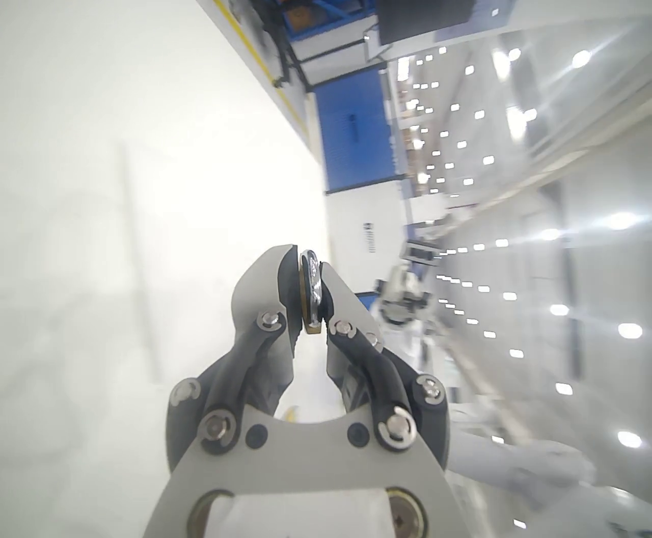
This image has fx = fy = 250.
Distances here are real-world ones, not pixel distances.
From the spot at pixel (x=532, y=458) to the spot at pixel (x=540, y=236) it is five hundred twenty-seven centimetres.
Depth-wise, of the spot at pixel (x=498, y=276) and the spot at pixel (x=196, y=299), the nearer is the spot at pixel (x=196, y=299).
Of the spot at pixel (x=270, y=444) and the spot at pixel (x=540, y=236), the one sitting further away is the spot at pixel (x=540, y=236).
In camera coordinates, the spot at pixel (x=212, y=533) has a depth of four centimetres.
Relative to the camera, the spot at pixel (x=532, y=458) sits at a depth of forty-three centimetres.
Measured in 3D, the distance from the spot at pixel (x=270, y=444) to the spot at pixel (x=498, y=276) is six hundred thirty centimetres.
